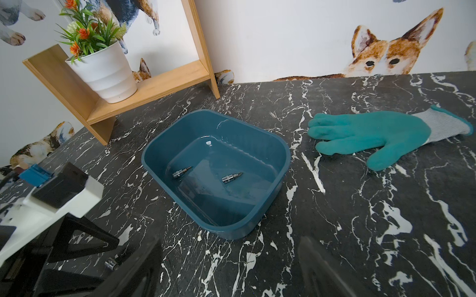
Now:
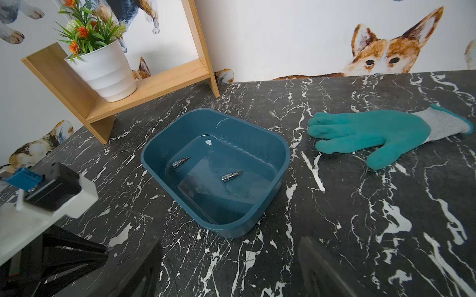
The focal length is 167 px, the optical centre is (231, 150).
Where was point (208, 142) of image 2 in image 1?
[209, 143]
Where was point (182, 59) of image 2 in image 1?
[182, 60]
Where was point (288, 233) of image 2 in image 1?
[289, 234]
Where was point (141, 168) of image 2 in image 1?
[141, 169]
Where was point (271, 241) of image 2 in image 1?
[271, 243]
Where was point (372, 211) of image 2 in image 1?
[372, 212]
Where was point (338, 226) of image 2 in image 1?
[339, 228]
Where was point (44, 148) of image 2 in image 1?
[45, 150]
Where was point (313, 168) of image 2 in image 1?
[313, 170]
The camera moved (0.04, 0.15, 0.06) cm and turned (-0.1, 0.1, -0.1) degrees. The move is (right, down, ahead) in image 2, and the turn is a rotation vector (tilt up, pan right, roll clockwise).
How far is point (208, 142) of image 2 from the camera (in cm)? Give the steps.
Same point in image 1: (209, 143)
Lens distortion: small
Corrected for the turn = (209, 143) rotated by (0.1, -0.1, 0.1) degrees = (209, 143)
Parallax in x = 209 - 208 = 1 px, too small to triangulate
Depth ≈ 37.7 cm
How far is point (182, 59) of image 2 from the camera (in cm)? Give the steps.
Same point in image 1: (182, 60)
Lens distortion: small, but non-square pixels can throw off triangulation
Depth ≈ 61.2 cm
